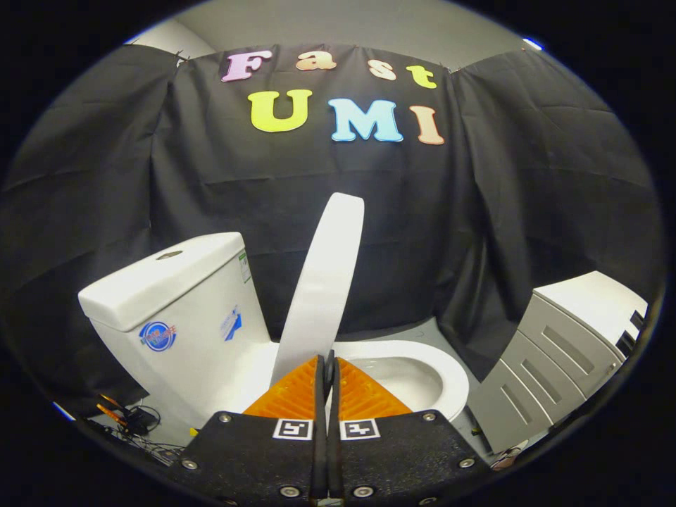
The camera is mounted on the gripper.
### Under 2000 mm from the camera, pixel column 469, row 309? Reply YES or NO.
YES

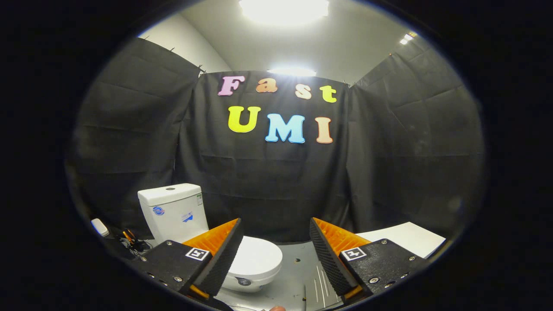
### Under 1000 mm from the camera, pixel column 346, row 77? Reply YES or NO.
NO

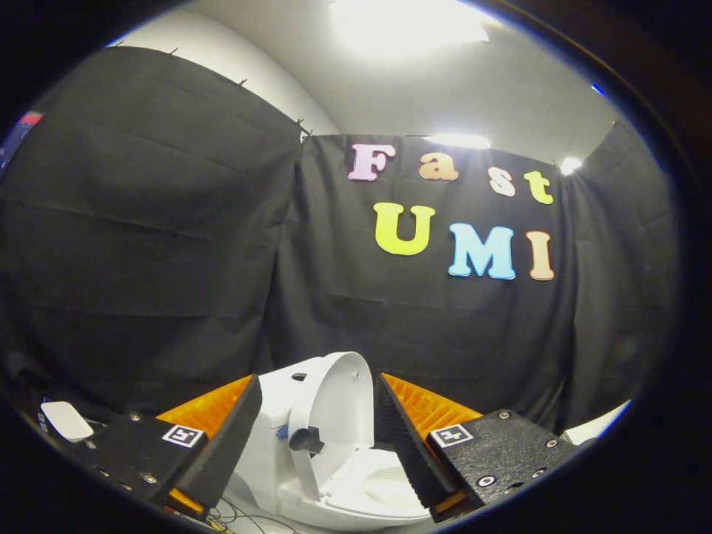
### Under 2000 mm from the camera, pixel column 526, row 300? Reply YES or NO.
YES

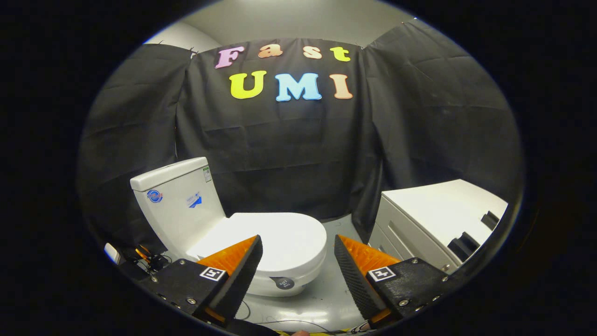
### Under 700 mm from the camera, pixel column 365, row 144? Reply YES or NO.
NO

